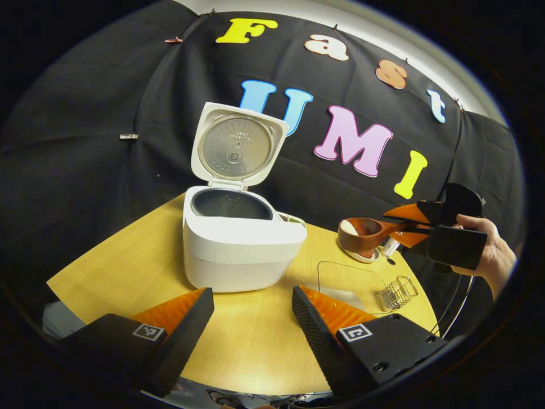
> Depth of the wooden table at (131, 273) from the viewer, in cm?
about 28.1cm
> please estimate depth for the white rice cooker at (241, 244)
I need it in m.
about 0.269m
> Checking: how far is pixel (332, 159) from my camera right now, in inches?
about 30.7in
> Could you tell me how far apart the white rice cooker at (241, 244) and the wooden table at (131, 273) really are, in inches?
about 10.9in
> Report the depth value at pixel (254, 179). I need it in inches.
about 21.5in
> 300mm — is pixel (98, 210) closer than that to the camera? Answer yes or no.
no
